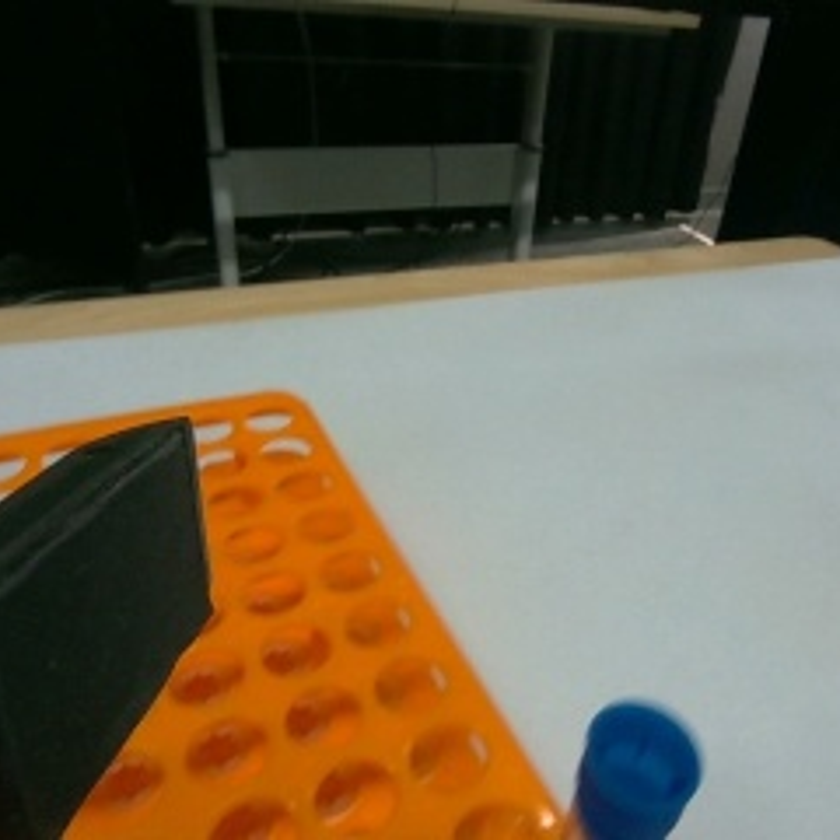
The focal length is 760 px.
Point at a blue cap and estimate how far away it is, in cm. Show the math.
Position in the image: (642, 761)
Opposite edges: (579, 771), (698, 771)
Apparent span = 698 - 579 = 119 px
Actual span ≈ 1.6 cm
Depth = focal length × actual span / apparent span = 760 × 1.6 / 119 = 10.2 cm
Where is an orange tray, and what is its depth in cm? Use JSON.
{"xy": [323, 729], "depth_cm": 18.4}
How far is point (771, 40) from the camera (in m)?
1.473
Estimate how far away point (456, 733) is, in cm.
18.5
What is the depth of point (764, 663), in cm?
27.4
